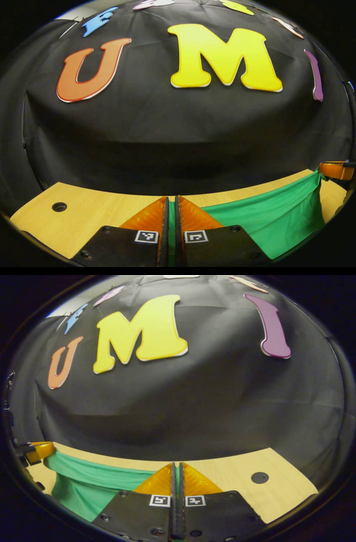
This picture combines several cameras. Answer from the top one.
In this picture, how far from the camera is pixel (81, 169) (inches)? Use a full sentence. From the viewpoint of this photo, pixel (81, 169) is 10.8 in away.
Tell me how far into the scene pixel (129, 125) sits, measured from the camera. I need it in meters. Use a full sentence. Pixel (129, 125) is at a depth of 0.247 m.
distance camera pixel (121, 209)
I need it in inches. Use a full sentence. In this image, the depth of pixel (121, 209) is roughly 7.9 in.
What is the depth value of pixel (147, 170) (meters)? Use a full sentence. The range from the camera to pixel (147, 170) is 0.278 m.
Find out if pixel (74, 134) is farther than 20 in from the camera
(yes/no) no
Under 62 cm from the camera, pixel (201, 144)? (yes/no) yes
